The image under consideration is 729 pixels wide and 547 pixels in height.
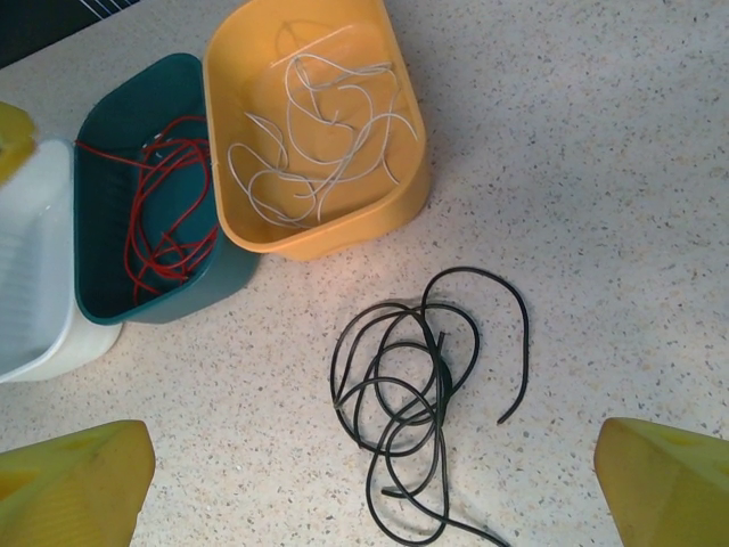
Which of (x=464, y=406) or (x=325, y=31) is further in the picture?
(x=325, y=31)

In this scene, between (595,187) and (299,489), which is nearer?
(595,187)

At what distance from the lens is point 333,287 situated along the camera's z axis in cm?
35.8

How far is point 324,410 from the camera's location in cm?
33.4

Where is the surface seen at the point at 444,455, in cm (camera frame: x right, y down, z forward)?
(5.1, 11.5, 28.9)

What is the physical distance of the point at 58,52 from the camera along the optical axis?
64.0cm

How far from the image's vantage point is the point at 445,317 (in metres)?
0.316

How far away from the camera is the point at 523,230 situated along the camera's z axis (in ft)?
1.018

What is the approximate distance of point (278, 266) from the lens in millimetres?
386

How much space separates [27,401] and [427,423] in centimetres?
43.5

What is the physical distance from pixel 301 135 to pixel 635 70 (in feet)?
0.871

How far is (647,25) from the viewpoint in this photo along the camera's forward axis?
0.313 metres

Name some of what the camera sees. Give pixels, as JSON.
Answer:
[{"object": "black cable", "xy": [442, 362]}]

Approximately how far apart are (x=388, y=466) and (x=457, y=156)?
0.761 ft

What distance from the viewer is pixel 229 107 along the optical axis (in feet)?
1.290

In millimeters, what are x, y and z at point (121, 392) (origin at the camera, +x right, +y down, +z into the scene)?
(-232, 108, 419)

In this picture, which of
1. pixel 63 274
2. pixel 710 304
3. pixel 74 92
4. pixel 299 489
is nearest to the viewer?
pixel 710 304

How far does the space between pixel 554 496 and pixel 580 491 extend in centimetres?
1.5
